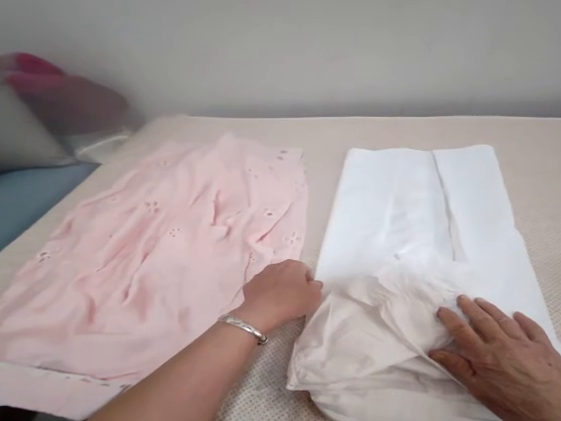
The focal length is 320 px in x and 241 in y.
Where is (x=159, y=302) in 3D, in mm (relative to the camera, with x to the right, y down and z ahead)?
(-160, 163, 417)

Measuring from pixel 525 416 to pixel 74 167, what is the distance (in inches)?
36.58

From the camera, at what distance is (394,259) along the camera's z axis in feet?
1.259

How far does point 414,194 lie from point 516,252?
19.3 centimetres

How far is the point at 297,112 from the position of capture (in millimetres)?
819

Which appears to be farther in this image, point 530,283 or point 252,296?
point 530,283

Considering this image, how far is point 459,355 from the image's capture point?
288 mm

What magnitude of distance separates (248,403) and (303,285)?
0.182 m

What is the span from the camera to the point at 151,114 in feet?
2.870

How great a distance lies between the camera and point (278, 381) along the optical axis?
0.321 m

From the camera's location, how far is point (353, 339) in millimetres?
322

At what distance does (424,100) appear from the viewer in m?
0.741

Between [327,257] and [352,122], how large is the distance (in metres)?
0.444

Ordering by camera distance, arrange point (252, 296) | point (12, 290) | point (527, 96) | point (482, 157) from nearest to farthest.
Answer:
point (252, 296)
point (12, 290)
point (482, 157)
point (527, 96)

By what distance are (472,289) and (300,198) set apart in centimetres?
32.5

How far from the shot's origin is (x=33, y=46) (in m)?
0.926

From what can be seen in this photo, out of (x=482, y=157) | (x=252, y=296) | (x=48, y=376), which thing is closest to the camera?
(x=252, y=296)

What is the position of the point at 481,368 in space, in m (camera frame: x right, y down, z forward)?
(0.192, 0.199, 0.259)

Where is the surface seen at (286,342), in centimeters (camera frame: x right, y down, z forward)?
(0.7, 21.3, 35.8)

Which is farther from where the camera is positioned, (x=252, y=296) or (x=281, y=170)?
(x=281, y=170)

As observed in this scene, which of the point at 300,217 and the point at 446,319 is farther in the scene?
the point at 300,217

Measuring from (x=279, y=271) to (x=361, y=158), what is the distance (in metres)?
0.383

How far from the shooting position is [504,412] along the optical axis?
23.4 centimetres
